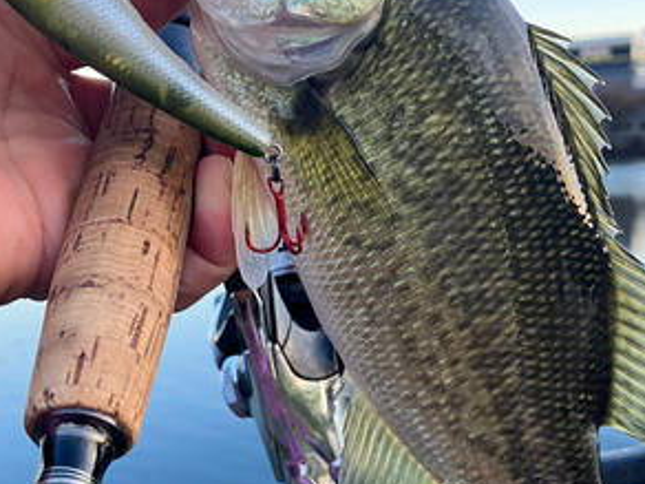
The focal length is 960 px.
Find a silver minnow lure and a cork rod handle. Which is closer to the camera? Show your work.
Silver minnow lure: pixel (102, 29), depth ≈ 22.7 cm
Cork rod handle: pixel (118, 270), depth ≈ 26.6 cm
Depths: 22.7 < 26.6
Closer: silver minnow lure
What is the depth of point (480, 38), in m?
0.259
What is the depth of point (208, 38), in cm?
27.5
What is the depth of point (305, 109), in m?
0.266
